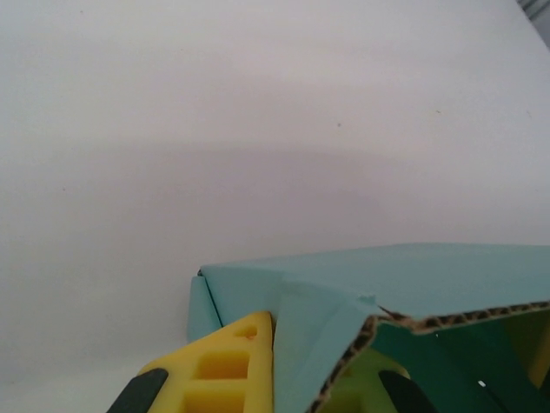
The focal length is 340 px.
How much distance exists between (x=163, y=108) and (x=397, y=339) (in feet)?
0.69

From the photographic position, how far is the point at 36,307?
0.15 m

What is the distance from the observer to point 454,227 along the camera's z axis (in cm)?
28.2

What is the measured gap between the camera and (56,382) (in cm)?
14.6

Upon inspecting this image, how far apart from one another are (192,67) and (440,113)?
0.810 feet

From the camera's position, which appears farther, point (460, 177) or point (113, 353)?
point (460, 177)

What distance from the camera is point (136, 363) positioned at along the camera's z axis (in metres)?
0.16

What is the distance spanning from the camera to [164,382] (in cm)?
6.0

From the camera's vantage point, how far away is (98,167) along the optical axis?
19.1cm

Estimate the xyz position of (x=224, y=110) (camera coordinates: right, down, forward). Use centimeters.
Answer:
(-3.6, -6.8, 24.1)

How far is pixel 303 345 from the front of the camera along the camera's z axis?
0.210 ft

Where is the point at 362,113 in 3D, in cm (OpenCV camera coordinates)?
(7.6, -8.1, 29.7)

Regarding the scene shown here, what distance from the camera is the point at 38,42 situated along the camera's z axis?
20.9 centimetres

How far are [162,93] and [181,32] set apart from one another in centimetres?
6.3

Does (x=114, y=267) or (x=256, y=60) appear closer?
(x=114, y=267)

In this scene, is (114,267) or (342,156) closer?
(114,267)

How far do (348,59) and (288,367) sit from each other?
31.6cm
